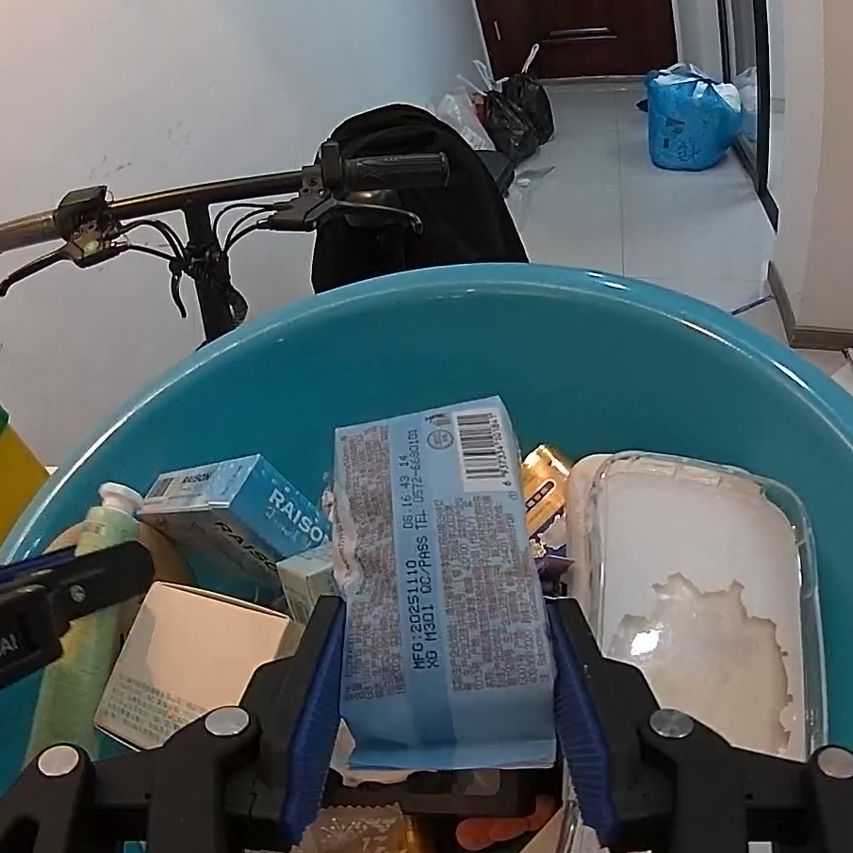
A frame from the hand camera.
Give your best guess for how wide the light blue printed packet at (444, 652) is. Round it. Answer in a sentence.
For the light blue printed packet at (444, 652), the width is 0.04 m.
What distance separates the light blue printed packet at (444, 652) from the camera? Round it. Answer in a sentence.
The depth of the light blue printed packet at (444, 652) is 0.10 m.
